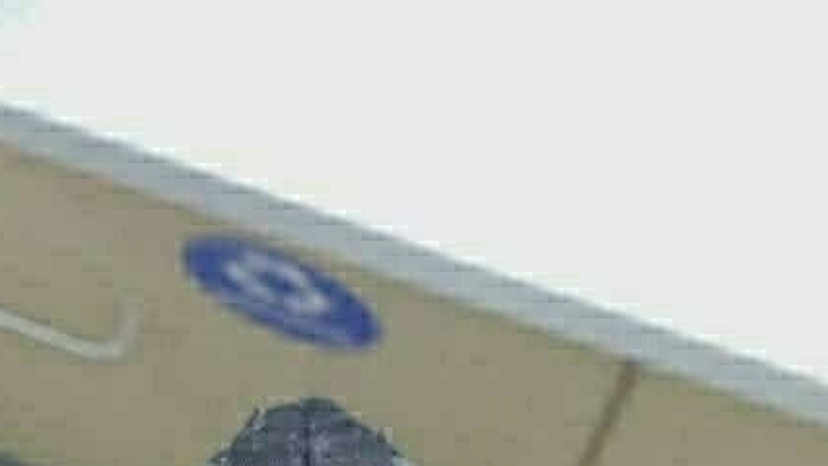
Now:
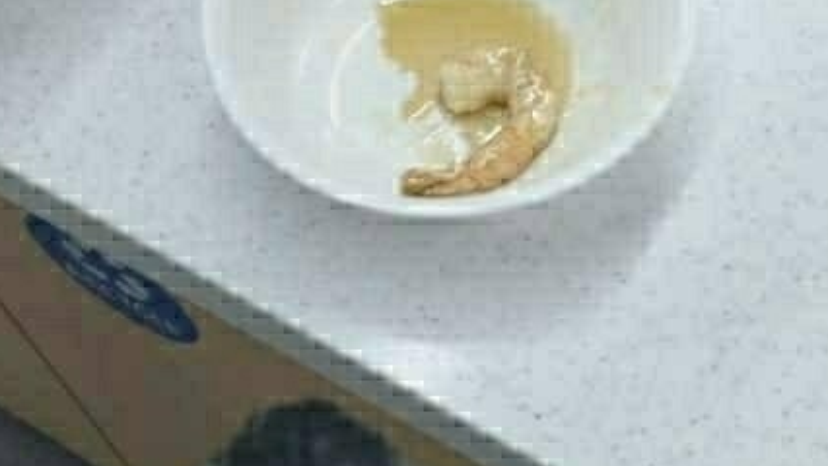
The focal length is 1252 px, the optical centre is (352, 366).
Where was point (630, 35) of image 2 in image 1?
out of view
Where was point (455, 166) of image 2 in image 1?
out of view
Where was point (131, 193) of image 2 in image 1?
out of view
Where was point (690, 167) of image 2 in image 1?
out of view
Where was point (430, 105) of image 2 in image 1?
out of view
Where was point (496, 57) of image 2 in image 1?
out of view
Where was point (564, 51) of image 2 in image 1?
out of view
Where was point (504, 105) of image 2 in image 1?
out of view
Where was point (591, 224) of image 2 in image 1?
out of view
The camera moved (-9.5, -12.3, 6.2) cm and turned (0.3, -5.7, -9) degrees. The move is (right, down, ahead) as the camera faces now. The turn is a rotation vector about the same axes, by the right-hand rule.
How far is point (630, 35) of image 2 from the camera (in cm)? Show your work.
Match in image 1: out of view, so can't triangulate
Depth ~ 38.0 cm
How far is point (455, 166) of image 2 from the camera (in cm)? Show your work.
Match in image 1: out of view, so can't triangulate
Depth ~ 39.3 cm
